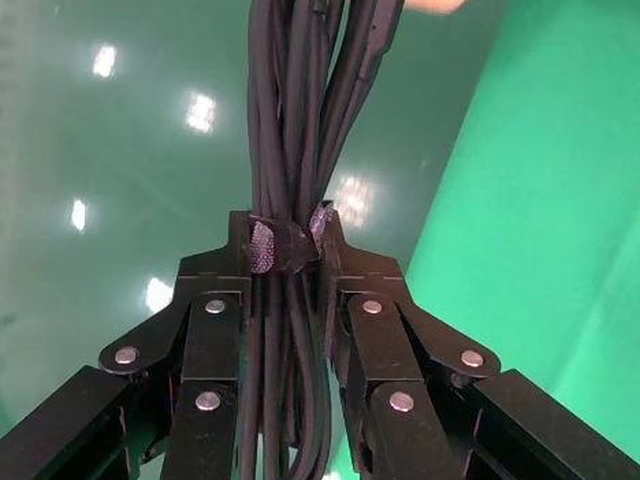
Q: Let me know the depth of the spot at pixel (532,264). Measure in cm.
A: 36.8
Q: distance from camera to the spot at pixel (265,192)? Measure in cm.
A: 15.4
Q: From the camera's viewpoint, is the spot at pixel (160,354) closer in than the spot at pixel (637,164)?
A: Yes.
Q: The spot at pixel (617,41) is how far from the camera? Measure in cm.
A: 32.1
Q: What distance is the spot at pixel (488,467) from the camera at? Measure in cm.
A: 10.6
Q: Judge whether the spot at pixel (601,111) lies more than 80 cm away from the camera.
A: No.
